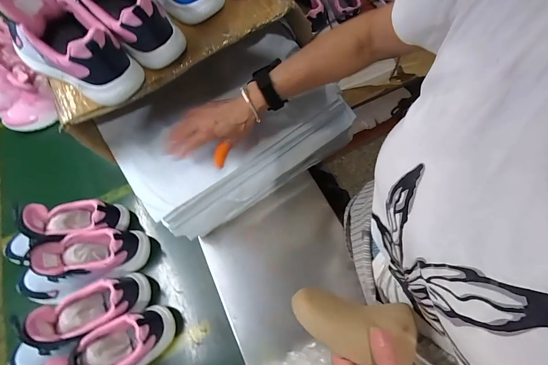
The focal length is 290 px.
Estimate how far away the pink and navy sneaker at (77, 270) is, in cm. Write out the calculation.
Edges: (19, 283), (150, 237)
True size across the view ≈ 25.3 cm
Size in pixels = √((150 - 19)² + (283 - 237)²) = 139 px
Depth = focal length · true size / size in pixels = 290 · 25.3 / 139 = 52.8 cm
